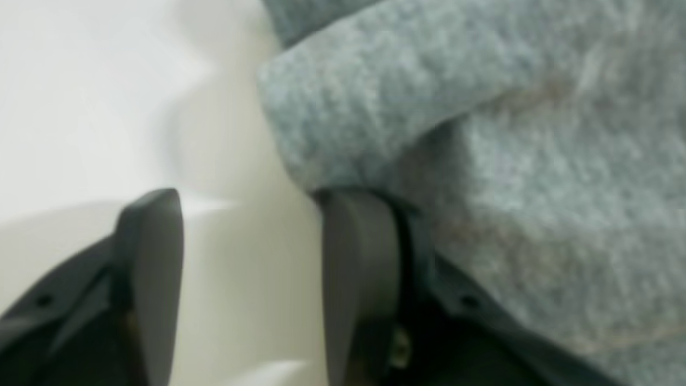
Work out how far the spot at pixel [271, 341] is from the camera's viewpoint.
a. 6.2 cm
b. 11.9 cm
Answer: b
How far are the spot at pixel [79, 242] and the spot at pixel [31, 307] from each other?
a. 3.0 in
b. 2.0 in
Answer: b
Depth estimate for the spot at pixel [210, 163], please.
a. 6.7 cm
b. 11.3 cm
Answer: b
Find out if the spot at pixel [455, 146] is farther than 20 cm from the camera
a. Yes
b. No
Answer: b
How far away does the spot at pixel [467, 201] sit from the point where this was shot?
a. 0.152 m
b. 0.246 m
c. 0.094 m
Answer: c
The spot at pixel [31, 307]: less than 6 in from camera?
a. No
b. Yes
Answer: b
